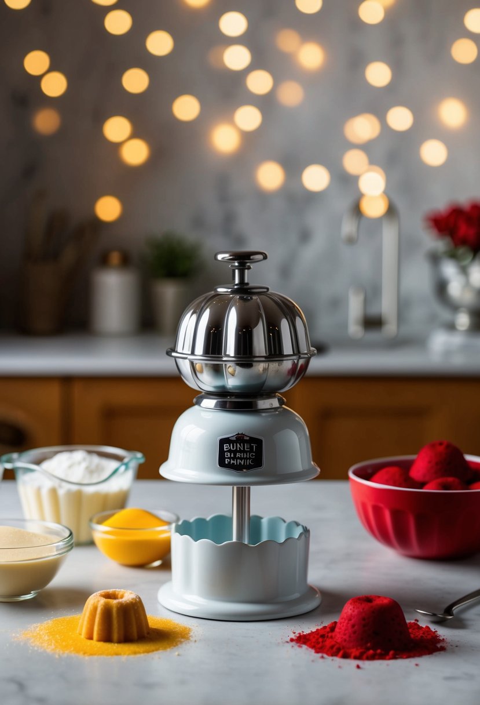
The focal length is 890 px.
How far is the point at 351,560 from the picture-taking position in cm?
109

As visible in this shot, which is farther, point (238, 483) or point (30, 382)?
point (30, 382)

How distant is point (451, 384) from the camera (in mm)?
2467

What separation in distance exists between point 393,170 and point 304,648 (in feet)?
7.96

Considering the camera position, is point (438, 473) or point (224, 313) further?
point (438, 473)

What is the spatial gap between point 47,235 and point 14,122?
1.29ft

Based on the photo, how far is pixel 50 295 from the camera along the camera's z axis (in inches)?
114

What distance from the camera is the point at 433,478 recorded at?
1108 millimetres

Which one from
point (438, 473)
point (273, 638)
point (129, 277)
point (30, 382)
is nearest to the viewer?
point (273, 638)

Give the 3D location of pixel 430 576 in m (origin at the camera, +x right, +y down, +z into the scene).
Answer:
(0.22, 0.26, 1.04)

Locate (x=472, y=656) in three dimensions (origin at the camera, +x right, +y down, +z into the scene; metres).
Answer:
(0.21, 0.28, 0.81)

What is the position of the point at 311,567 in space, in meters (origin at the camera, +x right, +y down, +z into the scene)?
(0.09, 0.26, 1.07)

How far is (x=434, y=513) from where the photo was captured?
1.05 metres

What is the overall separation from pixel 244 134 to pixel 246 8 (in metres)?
0.40

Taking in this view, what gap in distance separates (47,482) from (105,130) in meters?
2.09

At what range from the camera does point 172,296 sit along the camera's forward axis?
292cm

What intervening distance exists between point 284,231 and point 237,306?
7.13 ft

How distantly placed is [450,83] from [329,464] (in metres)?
1.39

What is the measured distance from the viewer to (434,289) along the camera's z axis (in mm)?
2793

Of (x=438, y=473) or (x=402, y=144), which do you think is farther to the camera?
(x=402, y=144)

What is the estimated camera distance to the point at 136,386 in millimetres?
2453

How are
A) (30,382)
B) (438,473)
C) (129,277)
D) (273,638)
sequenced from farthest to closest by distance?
1. (129,277)
2. (30,382)
3. (438,473)
4. (273,638)

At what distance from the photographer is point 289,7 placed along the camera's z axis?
2934mm
